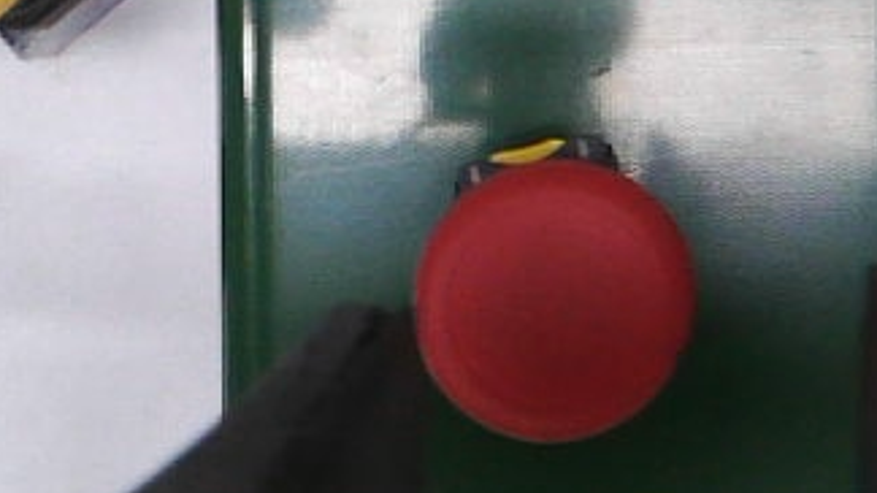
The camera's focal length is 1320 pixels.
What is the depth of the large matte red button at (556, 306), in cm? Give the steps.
Actual size ≈ 3.7 cm
Endpoints: (556, 161), (556, 440)
Apparent size = 440 - 161 = 279 px
Distance = focal length · actual size / apparent size = 1320 · 3.7 / 279 = 17.5 cm
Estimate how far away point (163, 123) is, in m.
0.314
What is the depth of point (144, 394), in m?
0.316
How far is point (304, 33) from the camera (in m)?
0.248
